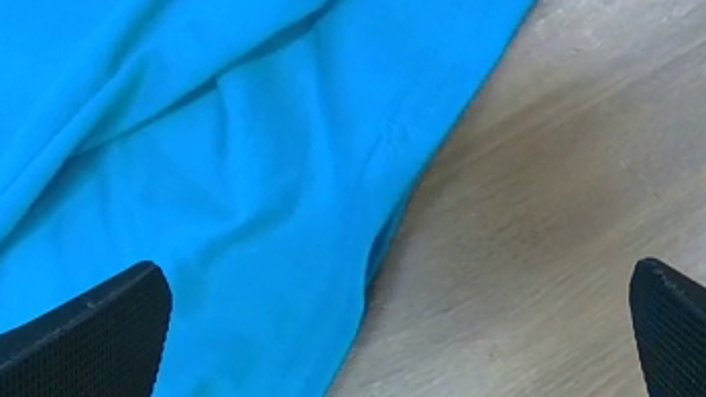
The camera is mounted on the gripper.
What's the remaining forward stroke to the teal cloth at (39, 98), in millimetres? 109
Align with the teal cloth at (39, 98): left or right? left
